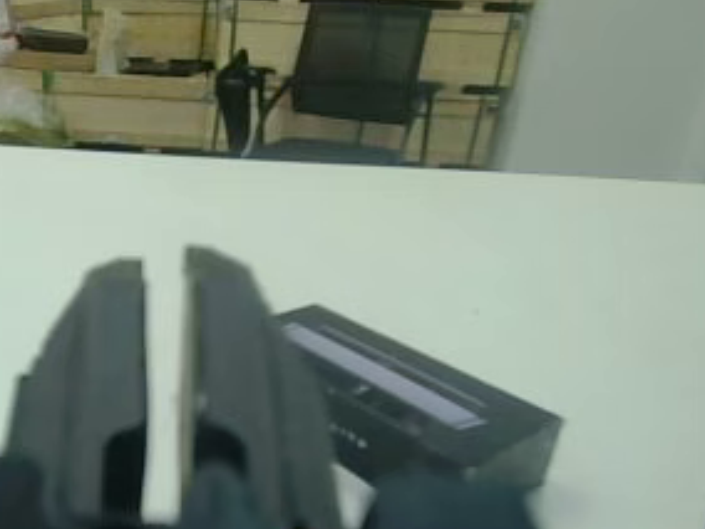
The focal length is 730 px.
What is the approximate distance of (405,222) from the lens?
0.559m

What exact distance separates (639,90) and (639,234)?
2388 millimetres

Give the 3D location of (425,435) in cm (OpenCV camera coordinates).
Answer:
(2.1, 5.0, 22.2)

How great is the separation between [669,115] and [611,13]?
0.389 metres

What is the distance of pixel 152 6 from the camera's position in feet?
9.364

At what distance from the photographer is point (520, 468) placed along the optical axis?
23.3 cm

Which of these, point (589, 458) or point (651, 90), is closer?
point (589, 458)

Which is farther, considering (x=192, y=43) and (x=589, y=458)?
(x=192, y=43)

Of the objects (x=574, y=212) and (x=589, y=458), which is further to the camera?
(x=574, y=212)

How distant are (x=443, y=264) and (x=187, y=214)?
17.6 cm

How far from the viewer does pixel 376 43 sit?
8.506ft

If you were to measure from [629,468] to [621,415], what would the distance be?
0.042m

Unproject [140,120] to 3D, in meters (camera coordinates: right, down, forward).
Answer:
(-0.783, -0.550, 2.717)

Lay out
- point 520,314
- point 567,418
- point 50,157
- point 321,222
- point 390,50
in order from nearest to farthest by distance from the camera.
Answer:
point 567,418 → point 520,314 → point 321,222 → point 50,157 → point 390,50

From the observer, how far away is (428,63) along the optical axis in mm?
2900

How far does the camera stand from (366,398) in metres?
0.237

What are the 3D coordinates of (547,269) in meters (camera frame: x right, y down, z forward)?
(0.114, 0.005, 0.492)

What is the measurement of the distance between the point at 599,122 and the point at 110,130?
1707mm

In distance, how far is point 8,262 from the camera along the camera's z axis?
377 millimetres

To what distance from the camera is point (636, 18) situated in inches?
108.66

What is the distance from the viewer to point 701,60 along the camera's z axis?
279.4cm

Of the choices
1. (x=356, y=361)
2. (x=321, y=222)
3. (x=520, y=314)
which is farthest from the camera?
(x=321, y=222)

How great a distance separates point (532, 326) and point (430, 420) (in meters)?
0.179
